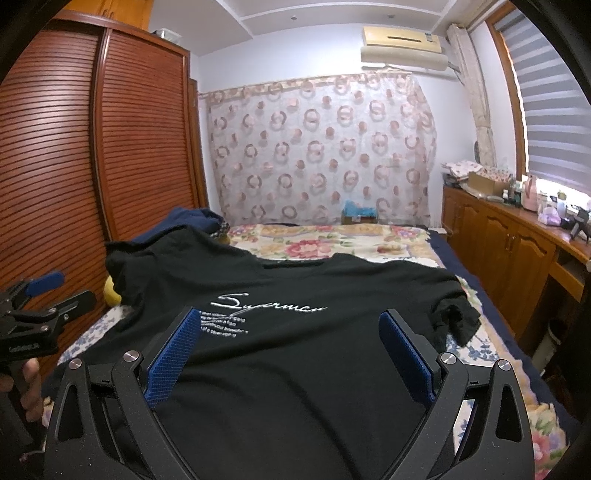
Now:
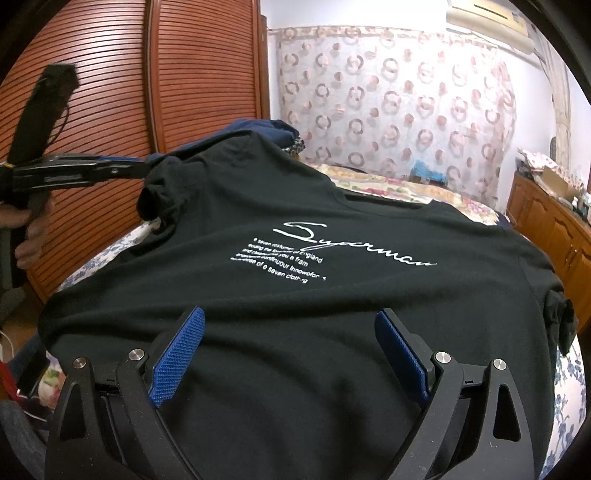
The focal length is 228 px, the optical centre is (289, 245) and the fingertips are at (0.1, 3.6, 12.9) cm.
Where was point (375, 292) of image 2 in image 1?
[277, 335]
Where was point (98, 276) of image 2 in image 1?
[94, 350]
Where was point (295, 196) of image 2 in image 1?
[224, 274]
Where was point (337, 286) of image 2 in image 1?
[255, 335]
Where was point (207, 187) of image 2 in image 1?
[159, 275]
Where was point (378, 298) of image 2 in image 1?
[283, 337]
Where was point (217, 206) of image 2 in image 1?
[168, 289]
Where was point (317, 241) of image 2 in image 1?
[242, 307]
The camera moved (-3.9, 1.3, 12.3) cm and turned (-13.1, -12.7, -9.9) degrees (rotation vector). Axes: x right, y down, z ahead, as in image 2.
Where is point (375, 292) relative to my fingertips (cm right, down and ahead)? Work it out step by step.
In image 1: (277, 335)
Lens distortion: too large to triangulate
Depth ≈ 18.2 cm
Right of the camera ≈ 7.4 cm
Down from the camera ≈ 4.0 cm
Offset = (right, down, depth) - fingertips = (7.4, 4.0, 18.2) - (0.1, 3.6, 12.9) = (7.3, 0.4, 5.3) cm
Would closing now pinch that exact spot? no
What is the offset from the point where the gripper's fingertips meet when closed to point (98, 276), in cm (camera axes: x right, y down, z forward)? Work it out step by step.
In image 1: (94, 350)
Lens distortion: too large to triangulate
Depth ≈ 20.2 cm
Right of the camera ≈ -23.2 cm
Down from the camera ≈ 3.8 cm
Offset = (right, down, depth) - fingertips = (-23.2, 3.8, 20.2) - (0.1, 3.6, 12.9) = (-23.3, 0.2, 7.3) cm
Would closing now pinch that exact spot? no
